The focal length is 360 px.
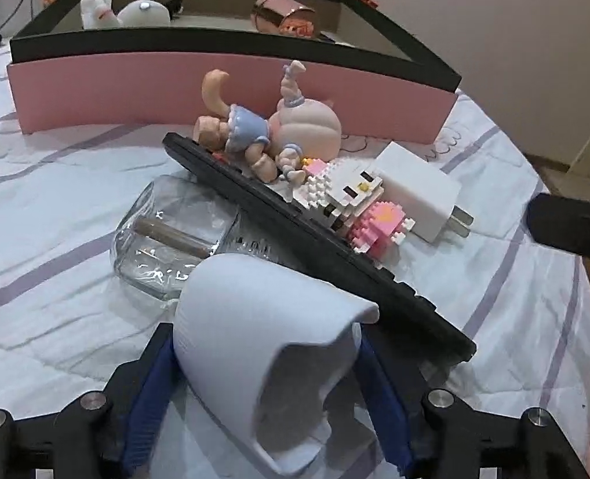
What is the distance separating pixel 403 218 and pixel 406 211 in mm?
15

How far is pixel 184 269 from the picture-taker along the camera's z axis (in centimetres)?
12.4

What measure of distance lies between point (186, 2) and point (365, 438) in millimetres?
401

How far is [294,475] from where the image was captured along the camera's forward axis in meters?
0.094

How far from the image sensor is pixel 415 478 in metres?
0.064

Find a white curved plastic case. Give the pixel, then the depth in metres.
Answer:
[266, 327], 0.088 metres

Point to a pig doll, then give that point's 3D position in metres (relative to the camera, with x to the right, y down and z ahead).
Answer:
(272, 130), at (-0.011, -0.055, 0.174)

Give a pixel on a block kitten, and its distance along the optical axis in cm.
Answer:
(353, 200), 15.1 cm

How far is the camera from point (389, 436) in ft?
0.254

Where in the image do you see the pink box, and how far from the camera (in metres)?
[231, 90], 0.181 metres

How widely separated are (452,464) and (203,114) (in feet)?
0.634

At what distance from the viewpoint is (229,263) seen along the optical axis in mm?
105

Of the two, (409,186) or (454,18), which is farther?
(454,18)

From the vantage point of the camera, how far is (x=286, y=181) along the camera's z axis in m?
0.177

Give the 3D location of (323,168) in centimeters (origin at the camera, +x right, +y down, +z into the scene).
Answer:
(1.3, -3.3, 16.2)

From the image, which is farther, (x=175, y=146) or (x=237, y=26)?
(x=237, y=26)

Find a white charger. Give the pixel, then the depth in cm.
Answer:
(422, 194), 17.2 cm

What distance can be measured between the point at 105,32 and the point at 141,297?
13.0 centimetres

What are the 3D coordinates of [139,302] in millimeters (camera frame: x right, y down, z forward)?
(-55, 23, 117)

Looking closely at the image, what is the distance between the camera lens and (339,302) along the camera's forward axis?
9.4 cm

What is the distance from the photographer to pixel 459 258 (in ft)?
0.579

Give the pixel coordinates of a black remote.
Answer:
(306, 240)

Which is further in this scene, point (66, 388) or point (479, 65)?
point (479, 65)
